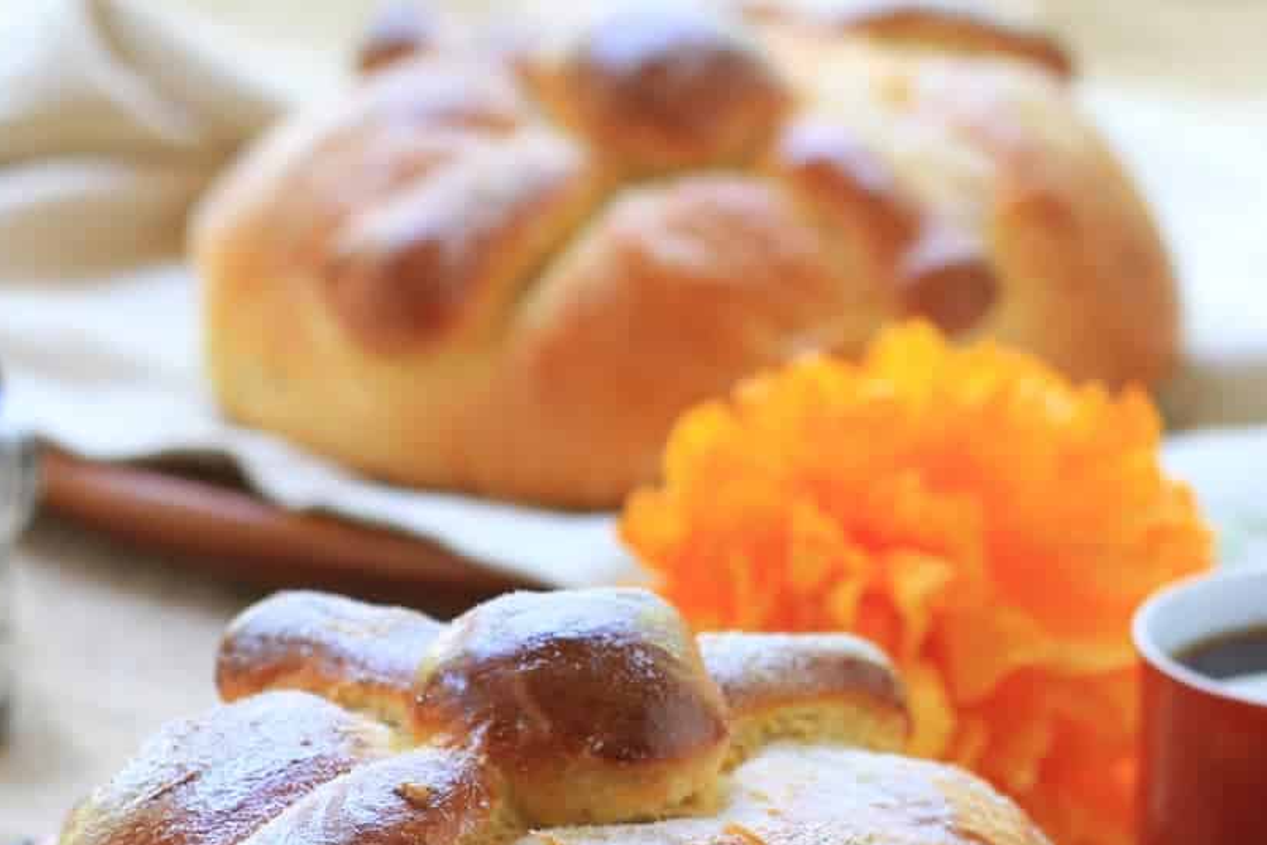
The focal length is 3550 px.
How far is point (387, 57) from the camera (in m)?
0.91
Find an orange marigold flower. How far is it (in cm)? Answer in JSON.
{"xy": [942, 555], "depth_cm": 65.4}
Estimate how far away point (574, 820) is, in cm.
52.2
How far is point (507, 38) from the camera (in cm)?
87.7
